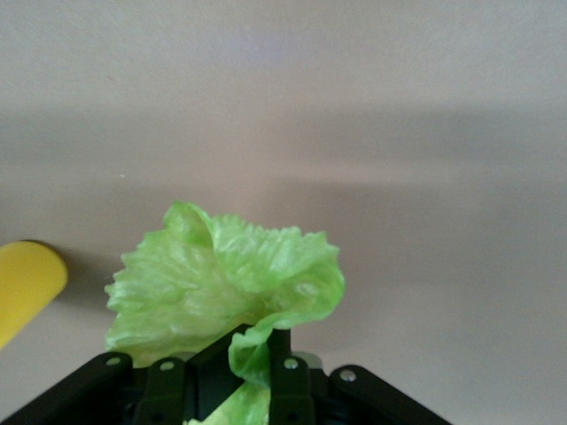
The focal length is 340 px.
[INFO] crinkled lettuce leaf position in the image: (217, 283)
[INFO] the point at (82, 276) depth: 23.5 centimetres.
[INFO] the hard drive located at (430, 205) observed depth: Not in view.
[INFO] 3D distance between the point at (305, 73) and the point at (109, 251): 16.9 centimetres.
